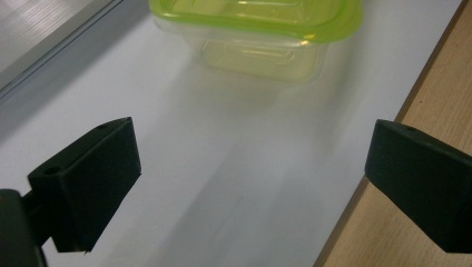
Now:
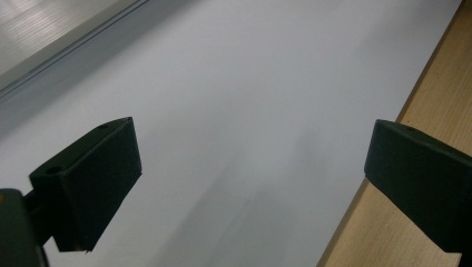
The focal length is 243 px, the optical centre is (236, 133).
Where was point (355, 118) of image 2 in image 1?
[359, 101]
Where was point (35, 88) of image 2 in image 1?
[30, 88]
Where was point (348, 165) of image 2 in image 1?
[351, 154]
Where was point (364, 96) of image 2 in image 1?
[369, 76]
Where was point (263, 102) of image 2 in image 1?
[258, 90]
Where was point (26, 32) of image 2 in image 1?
[17, 32]
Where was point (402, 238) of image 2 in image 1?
[411, 232]
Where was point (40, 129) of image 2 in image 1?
[36, 130]
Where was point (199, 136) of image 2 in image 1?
[192, 129]
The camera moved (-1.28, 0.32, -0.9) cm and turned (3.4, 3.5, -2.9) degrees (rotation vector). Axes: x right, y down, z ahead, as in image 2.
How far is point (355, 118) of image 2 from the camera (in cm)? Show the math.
In image 1: (359, 101)
Lens distortion: small
Without the rotation = (359, 101) rotated by (-3.4, -3.5, 2.9) degrees = (341, 122)
Shift in x = 341 - 355 = -14 px
Pixels from centre = 341 - 236 = 105 px
Depth = (focal length × move right - pixels from centre × move ahead) / shift = (243 × (-1.28) - 105 × (-0.9)) / (-14) = (-311.04 - (-94.5)) / (-14) = -216.54 / (-14) = 15.5 cm
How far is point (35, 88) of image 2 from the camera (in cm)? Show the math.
In image 1: (30, 88)
Lens distortion: small
Without the rotation = (30, 88) rotated by (-3.4, -3.5, 2.9) degrees = (8, 90)
Shift in x = 8 - 35 = -27 px
Pixels from centre = 8 - 236 = -228 px
Depth = (focal length × move right - pixels from centre × move ahead) / shift = (243 × (-1.28) - (-228) × (-0.9)) / (-27) = (-311.04 - 205.2) / (-27) = -516.24 / (-27) = 19.1 cm
